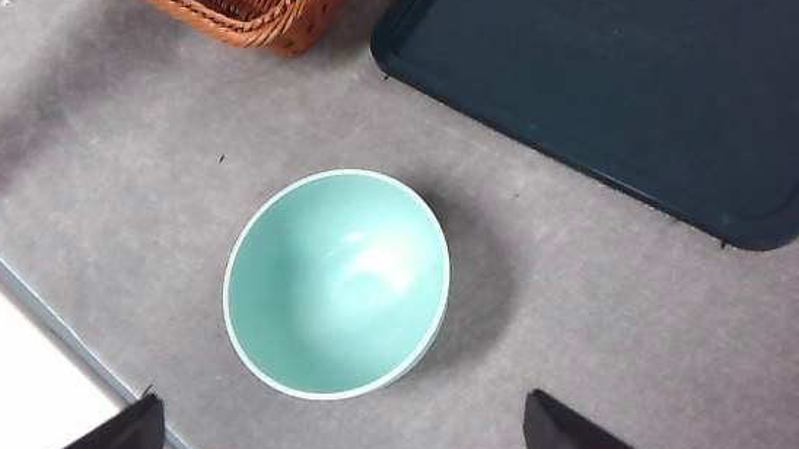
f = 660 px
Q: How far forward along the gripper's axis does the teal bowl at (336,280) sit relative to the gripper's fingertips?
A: Approx. 9.6 inches.
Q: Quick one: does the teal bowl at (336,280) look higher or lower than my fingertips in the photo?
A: Higher.
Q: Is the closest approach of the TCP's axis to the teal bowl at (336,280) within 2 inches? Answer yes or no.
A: No.
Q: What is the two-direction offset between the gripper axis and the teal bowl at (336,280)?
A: Left: 0.2 inches and down: 3.1 inches.
